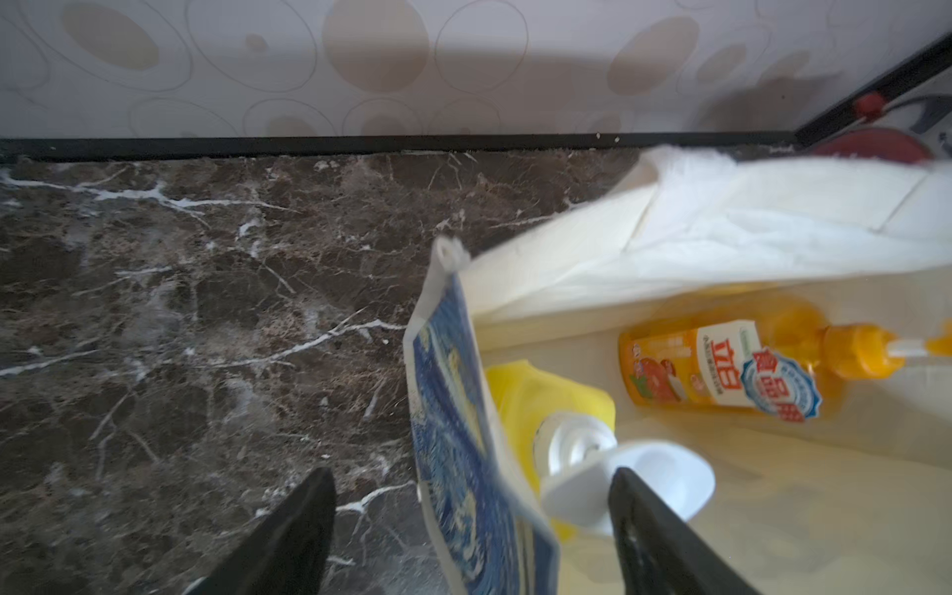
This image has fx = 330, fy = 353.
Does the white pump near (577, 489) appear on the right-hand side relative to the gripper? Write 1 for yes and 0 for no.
1
